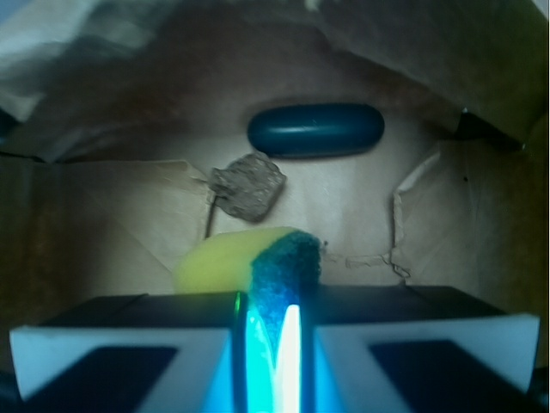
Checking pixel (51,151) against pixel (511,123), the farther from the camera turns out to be pixel (51,151).
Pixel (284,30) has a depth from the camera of 120 millimeters.
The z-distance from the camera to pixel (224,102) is 153 millimeters.
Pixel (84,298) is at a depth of 156 millimeters.
